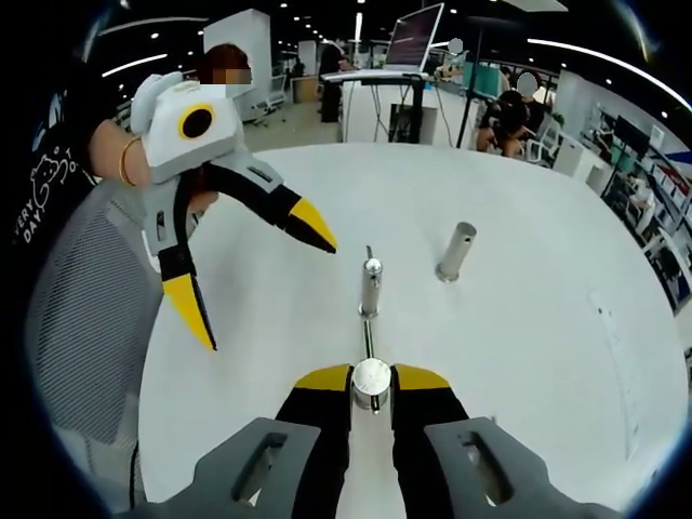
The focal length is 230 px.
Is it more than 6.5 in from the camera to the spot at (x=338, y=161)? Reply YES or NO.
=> YES
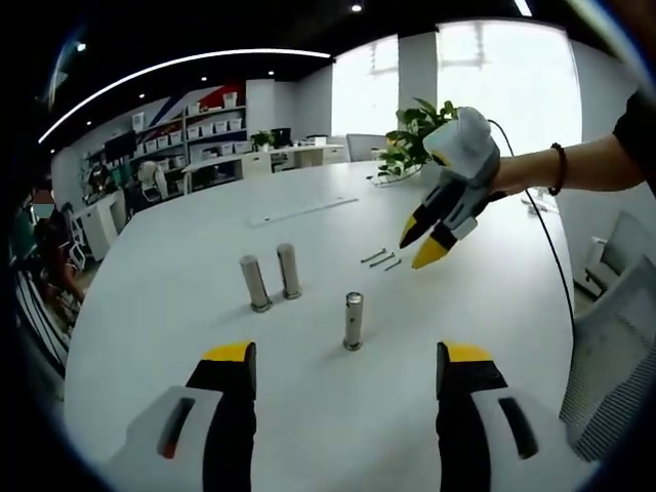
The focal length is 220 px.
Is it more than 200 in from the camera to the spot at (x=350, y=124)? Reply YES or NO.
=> NO
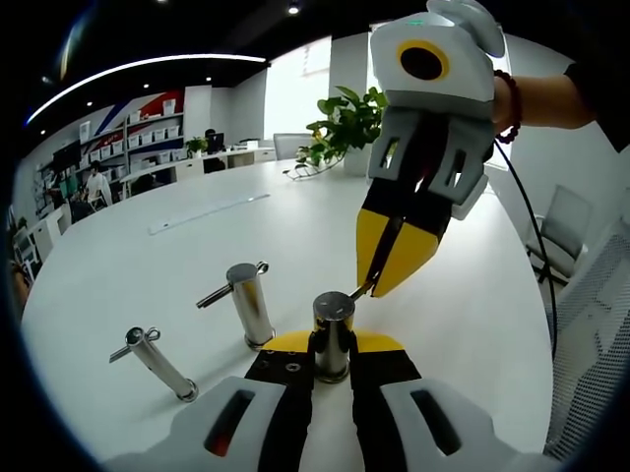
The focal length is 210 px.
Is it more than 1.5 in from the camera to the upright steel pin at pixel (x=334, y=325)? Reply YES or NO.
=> YES
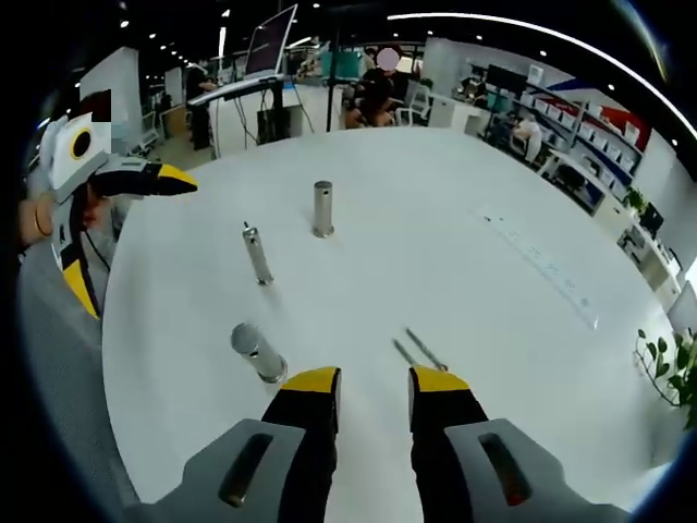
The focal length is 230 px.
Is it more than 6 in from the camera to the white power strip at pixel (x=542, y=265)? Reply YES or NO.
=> YES
